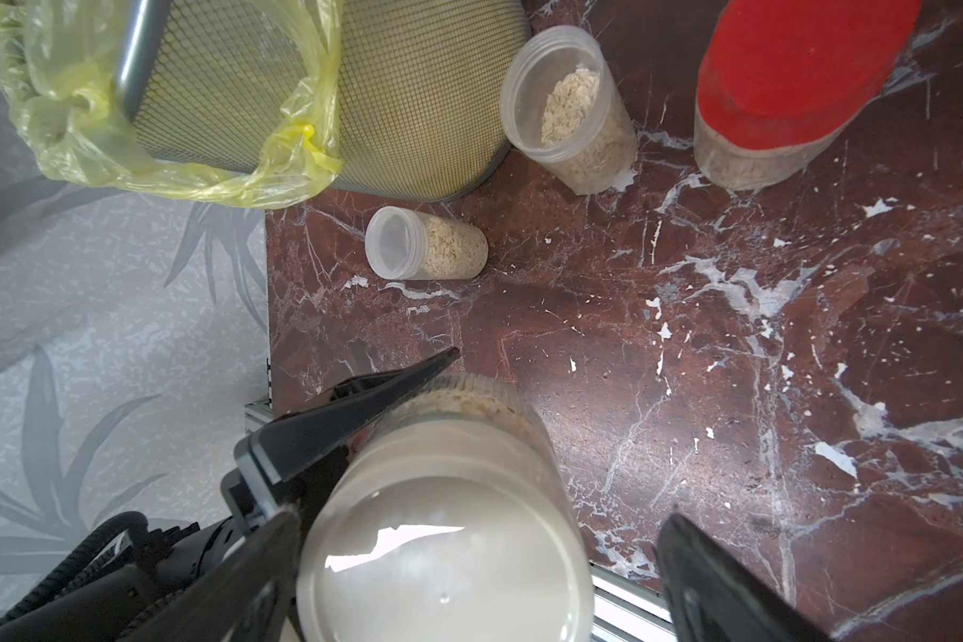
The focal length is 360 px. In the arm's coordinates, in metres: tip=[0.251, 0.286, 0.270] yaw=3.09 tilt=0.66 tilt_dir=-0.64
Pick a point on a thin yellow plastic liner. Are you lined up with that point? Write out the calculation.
Thin yellow plastic liner: pixel (60, 38)
Going straight down, the gripper lands at: (641, 357)
Gap right in the picture: about -0.136 m
Gap up in the picture: about 0.133 m
Picture right, in the arm's axes = (cos(yaw), sin(yaw)) = (cos(3.09), sin(3.09)) = (-0.999, 0.052)
Picture up, in the arm's axes = (-sin(yaw), cos(yaw)) = (-0.052, -0.999)
Move = gap right * picture right + gap up * picture up = -0.136 * (-0.999, 0.052) + 0.133 * (-0.052, -0.999) = (0.129, -0.140) m
New position = tip + move = (0.251, 0.286) + (0.129, -0.140) = (0.380, 0.146) m
Length of the move = sqrt(0.129^2 + (-0.140)^2) = 0.190 m
Lined up (within 0.02 m)? 0.190 >= 0.02, so no
